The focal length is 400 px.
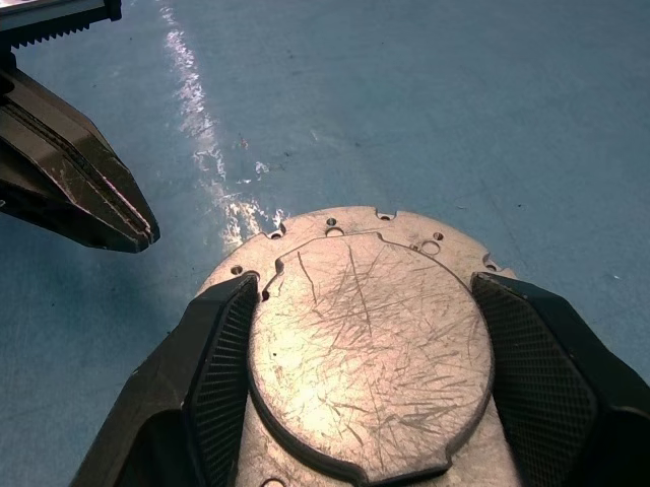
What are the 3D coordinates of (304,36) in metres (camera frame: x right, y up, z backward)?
(-0.010, 0.146, -0.280)

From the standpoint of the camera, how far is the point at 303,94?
237 millimetres

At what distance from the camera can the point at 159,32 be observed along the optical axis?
0.281m

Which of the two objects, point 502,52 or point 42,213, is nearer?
point 42,213

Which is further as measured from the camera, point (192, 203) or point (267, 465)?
point (192, 203)

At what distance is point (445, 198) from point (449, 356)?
0.119 meters

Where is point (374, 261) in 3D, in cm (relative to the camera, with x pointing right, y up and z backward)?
(1.4, -0.4, -10.1)

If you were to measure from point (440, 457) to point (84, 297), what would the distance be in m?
0.141

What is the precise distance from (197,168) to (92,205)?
0.101 meters

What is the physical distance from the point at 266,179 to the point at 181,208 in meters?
0.042

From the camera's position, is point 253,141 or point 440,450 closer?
point 440,450

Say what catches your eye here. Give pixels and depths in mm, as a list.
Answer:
- lid (370, 351): 86 mm

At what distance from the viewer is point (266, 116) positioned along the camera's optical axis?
0.736 feet

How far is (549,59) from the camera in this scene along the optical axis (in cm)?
26.5

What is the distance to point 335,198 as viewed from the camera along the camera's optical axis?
0.615 feet

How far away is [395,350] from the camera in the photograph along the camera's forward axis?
86 millimetres

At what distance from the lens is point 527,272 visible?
6.49 inches

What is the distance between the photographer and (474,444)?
0.251 ft
